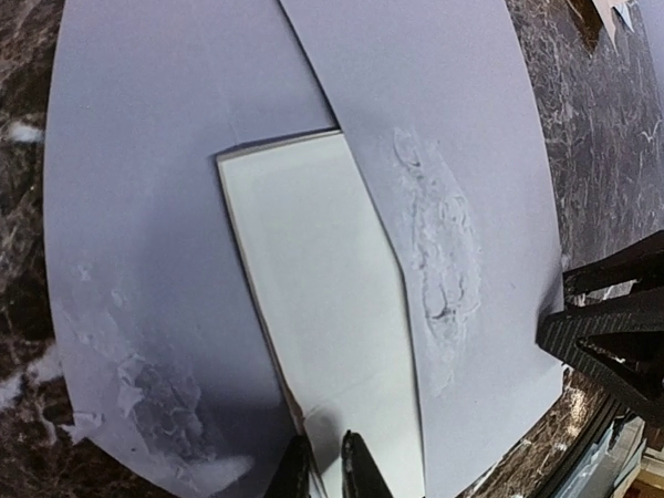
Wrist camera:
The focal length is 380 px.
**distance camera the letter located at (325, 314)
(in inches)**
3.6

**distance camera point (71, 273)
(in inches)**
2.4

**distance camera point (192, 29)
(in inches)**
2.7

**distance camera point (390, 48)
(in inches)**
3.8

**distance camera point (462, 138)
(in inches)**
4.5

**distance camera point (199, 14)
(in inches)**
2.7

